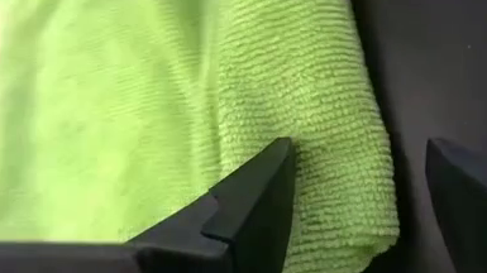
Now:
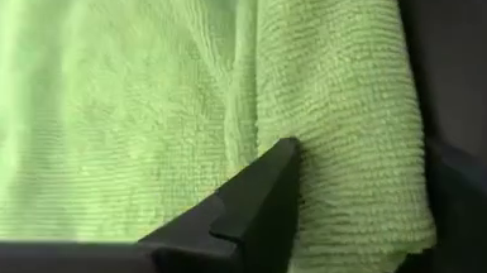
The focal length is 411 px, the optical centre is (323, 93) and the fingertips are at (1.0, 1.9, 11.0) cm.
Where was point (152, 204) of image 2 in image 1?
[121, 215]
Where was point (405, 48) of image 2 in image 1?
[364, 65]
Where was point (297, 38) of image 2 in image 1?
[259, 54]
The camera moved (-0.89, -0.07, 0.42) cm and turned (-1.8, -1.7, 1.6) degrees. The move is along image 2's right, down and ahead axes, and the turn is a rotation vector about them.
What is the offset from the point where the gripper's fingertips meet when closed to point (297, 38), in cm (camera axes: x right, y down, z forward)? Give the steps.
In image 1: (259, 54)
Lens distortion: small
Without the rotation = (259, 54) rotated by (1.8, 1.7, -1.6) degrees = (270, 43)
Disparity in x = 270 − 297 = -27 px
Pixels from centre = 270 − 323 = -53 px
Depth = (focal length × move right − pixels from centre × move ahead) ÷ disparity = (411 × (-0.89) − (-53) × 0.42) ÷ (-27) = (-365.79 − (-22.26)) ÷ (-27) = -343.53 ÷ (-27) = 12.7 cm
Right of the camera = (x − centre x) × depth ÷ focal length = (297 − 323) × 12.7 ÷ 411 = -0.8 cm
Down from the camera = (y − centre y) × depth ÷ focal length = (38 − 93) × 12.7 ÷ 411 = -1.7 cm
Offset = (right, down, depth) − fingertips = (-0.8, -1.7, 12.7) − (1.0, 1.9, 11.0) = (-1.8, -3.6, 1.7) cm
Would closing now pinch that exact spot? no
